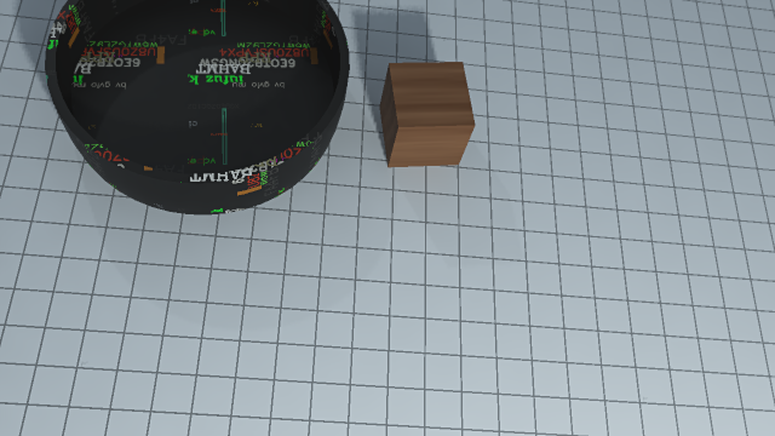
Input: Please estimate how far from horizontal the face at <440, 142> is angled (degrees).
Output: 90
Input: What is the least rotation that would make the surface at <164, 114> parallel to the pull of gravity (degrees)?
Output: 90
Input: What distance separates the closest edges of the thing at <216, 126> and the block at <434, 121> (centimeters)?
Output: 1.6
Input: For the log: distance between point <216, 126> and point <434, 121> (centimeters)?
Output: 9.1
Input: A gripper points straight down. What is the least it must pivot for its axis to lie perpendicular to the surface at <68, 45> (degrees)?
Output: 88
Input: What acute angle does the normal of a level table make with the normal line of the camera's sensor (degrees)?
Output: 28
